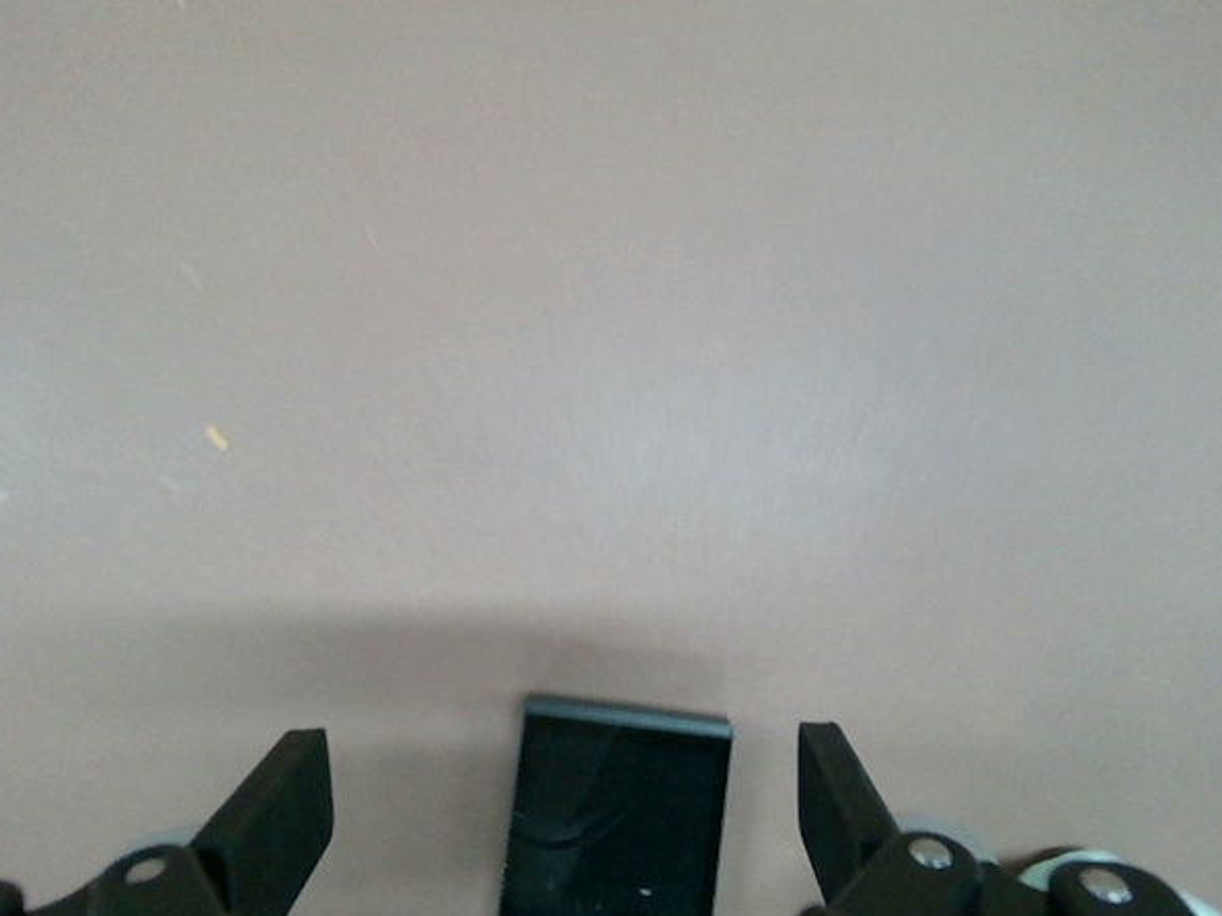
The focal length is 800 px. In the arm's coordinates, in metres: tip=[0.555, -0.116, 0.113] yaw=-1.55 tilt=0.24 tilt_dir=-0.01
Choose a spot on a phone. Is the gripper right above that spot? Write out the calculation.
Phone: pixel (619, 818)
Going straight down, the gripper lands at: (582, 662)
Offset right in the image ≈ 0.012 m
Offset up in the image ≈ -0.052 m
Image right, in the arm's axes = (cos(yaw), sin(yaw)) = (cos(-1.55), sin(-1.55)) = (0.021, -1.000)
Image up, in the arm's axes = (-sin(yaw), cos(yaw)) = (1.000, 0.021)
Move = offset right × image right + offset up × image up = 0.012 × (0.021, -1.000) + (-0.052) × (1.000, 0.021) = (-0.052, -0.013) m
Target = tip + move = (0.555, -0.116) + (-0.052, -0.013) = (0.503, -0.129) m
Length of the move = √((-0.052)² + (-0.013)²) = 0.054 m
Lined up (within 0.02 m)? 0.054 ≥ 0.02, so no
